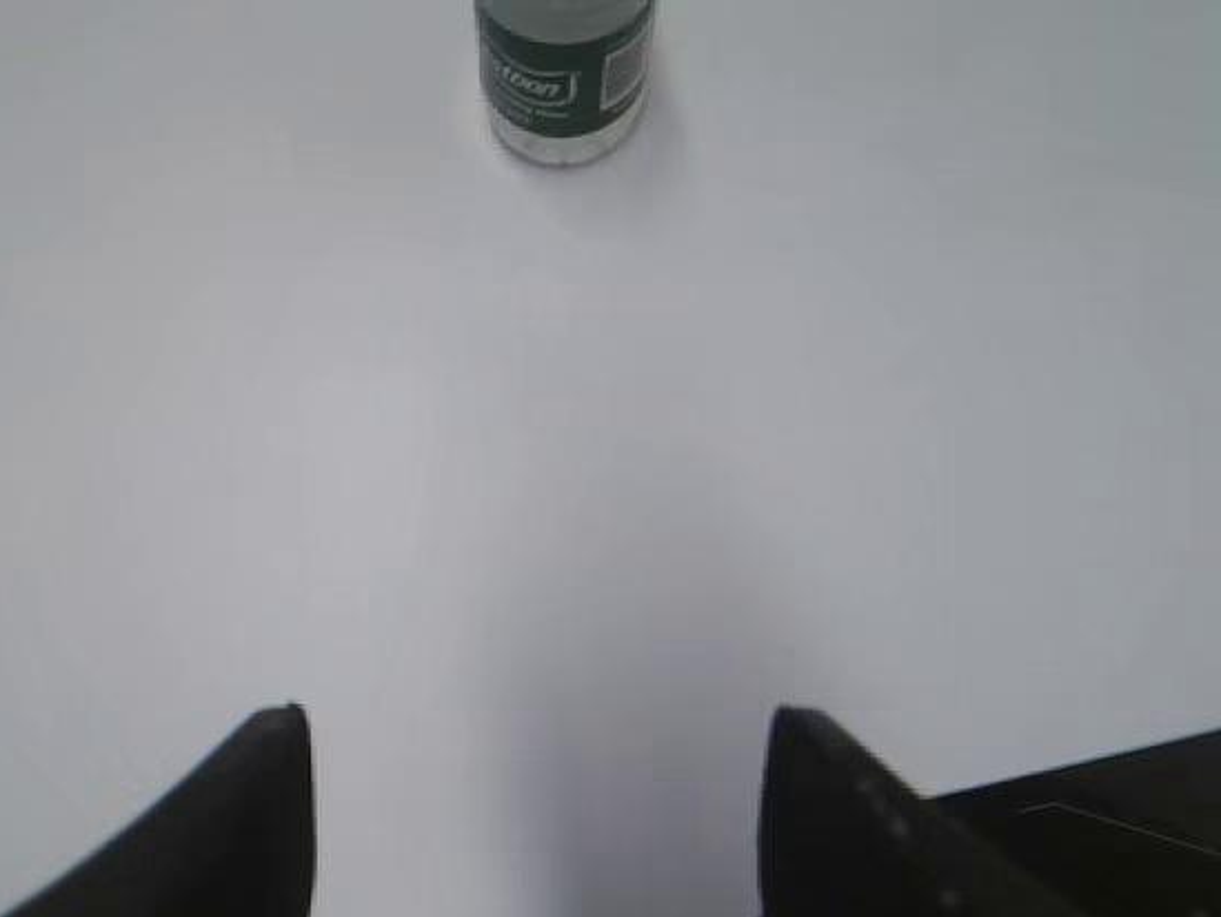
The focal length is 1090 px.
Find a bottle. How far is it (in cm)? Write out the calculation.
Location: (562, 61)
Endpoints: (482, 83), (642, 83)
Apparent size = 642 − 482 = 160 px
Physical size ≈ 5.2 cm
Distance from the camera = focal length × physical size / apparent size = 1090 × 5.2 / 160 = 35.4 cm
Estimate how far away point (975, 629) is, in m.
0.361
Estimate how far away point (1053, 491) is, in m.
0.370
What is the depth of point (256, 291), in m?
0.390
